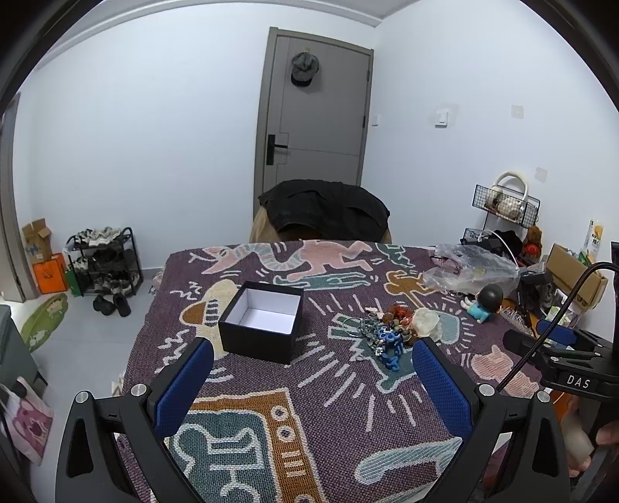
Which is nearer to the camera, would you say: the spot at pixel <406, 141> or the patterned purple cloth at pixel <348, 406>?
the patterned purple cloth at pixel <348, 406>
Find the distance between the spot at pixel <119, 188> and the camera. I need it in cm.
128.8 cm
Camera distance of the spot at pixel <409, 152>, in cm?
128.5 cm
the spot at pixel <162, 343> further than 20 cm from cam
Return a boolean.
true
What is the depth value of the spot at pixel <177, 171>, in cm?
142.1 cm
